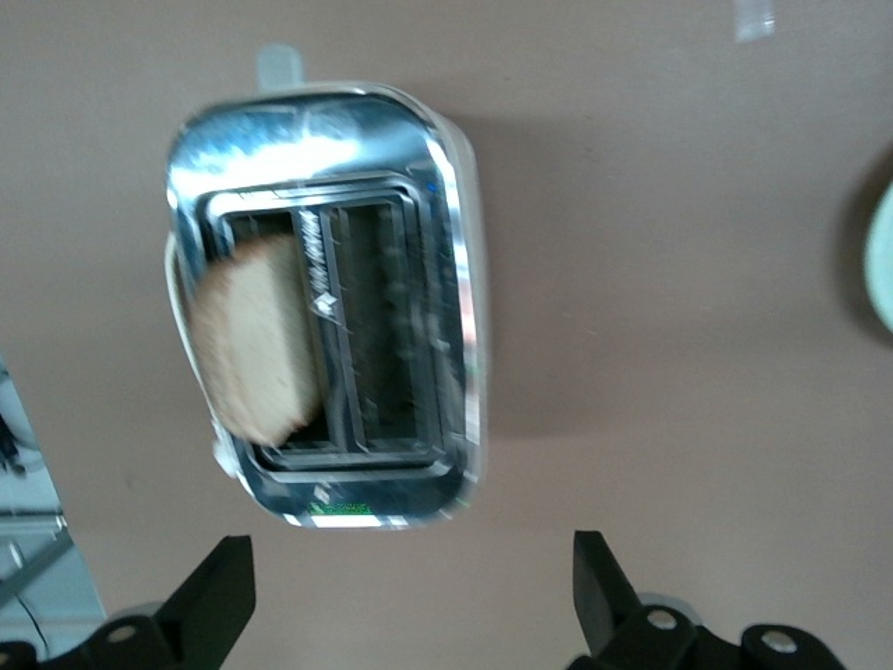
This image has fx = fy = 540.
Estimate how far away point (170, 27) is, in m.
0.418
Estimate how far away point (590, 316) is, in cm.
46.4
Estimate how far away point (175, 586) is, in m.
0.611
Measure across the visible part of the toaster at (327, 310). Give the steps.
True size ≈ 24.6 cm
Edges: (319, 83), (336, 527)
Apparent size = √((336 − 319)² + (527 − 83)²) = 444 px
